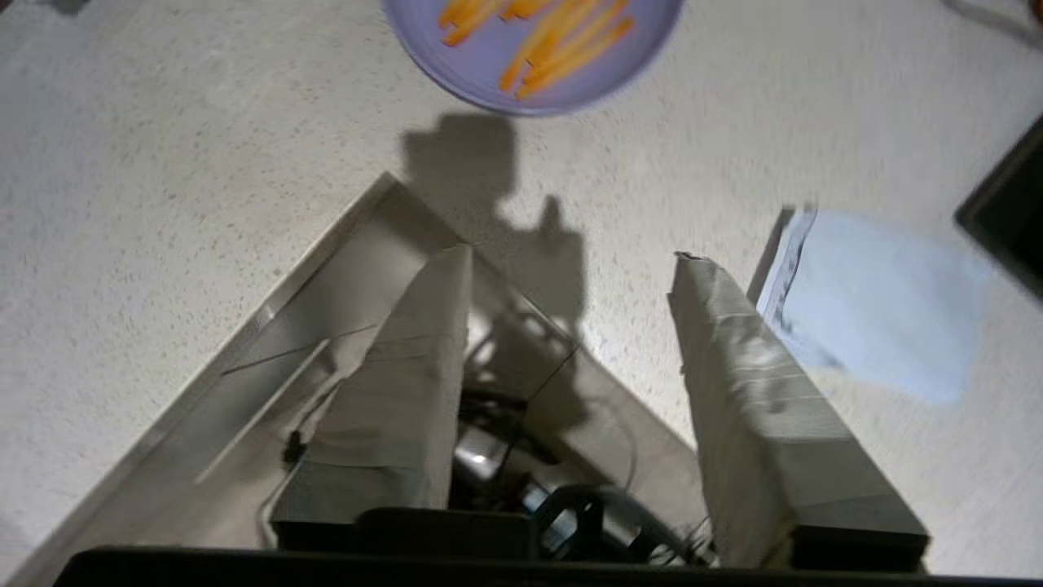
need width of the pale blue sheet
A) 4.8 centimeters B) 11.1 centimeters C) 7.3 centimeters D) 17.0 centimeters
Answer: B
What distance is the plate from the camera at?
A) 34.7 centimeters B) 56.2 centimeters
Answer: A
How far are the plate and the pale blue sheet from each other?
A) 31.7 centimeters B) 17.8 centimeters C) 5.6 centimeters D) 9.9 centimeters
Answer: A
